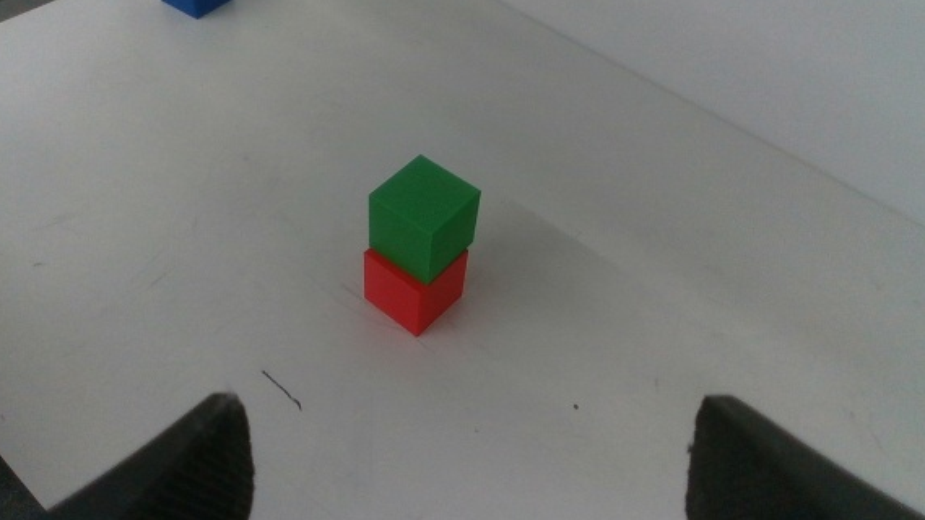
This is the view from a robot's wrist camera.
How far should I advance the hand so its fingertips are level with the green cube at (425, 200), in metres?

~0.315 m

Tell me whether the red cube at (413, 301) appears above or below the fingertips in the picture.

above

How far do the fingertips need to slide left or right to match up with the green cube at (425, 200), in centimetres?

left 1.2 cm

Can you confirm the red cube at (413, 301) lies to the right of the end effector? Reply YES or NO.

NO

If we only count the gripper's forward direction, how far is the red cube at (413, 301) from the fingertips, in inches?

~13.0 in

